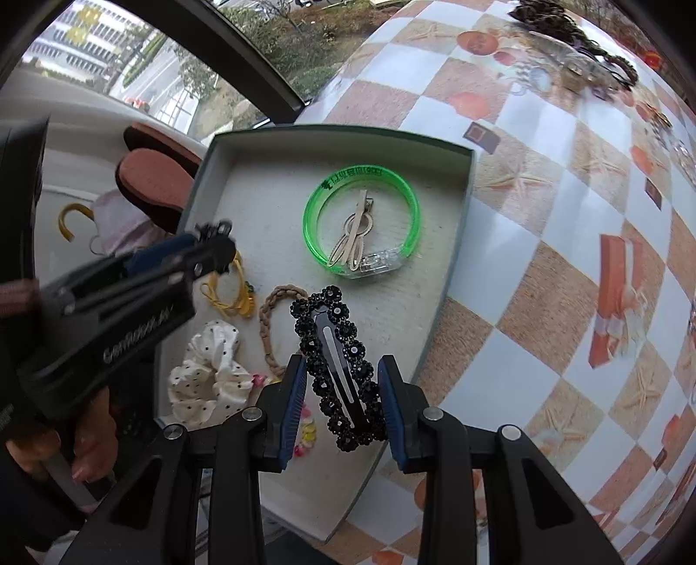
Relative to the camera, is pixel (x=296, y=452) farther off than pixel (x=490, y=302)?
Yep
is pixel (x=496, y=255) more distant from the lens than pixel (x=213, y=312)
Nope
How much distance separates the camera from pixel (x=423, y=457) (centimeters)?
6.1
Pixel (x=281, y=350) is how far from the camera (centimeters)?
19.0
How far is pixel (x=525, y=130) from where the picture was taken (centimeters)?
13.7
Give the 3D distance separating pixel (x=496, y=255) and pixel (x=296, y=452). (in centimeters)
20.2
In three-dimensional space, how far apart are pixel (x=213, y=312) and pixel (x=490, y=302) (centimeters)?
21.8
